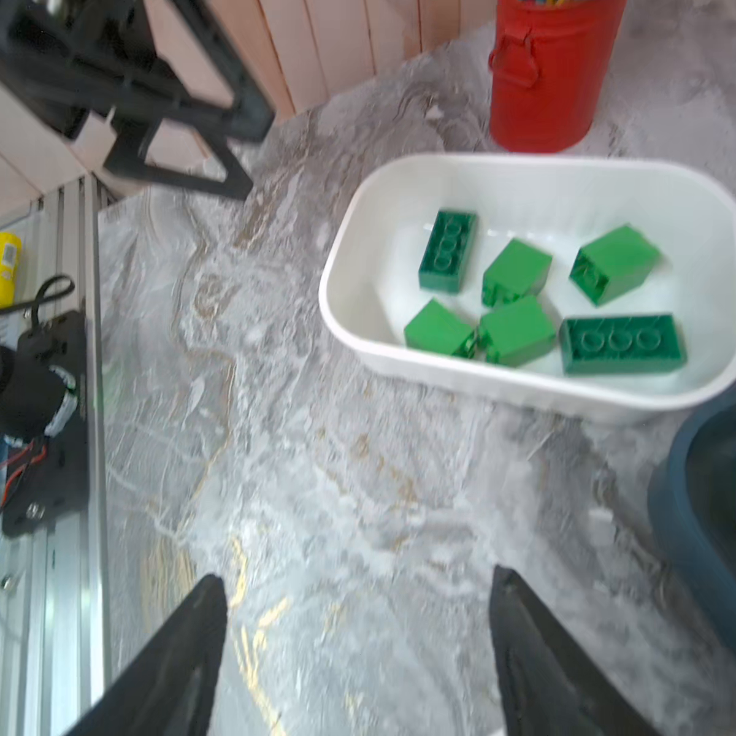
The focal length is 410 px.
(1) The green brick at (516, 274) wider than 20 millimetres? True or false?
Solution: True.
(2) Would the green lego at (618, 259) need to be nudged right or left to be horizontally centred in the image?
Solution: left
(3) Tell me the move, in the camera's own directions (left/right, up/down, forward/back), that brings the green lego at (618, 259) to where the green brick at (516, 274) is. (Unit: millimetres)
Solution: 65 left, 7 down, 12 forward
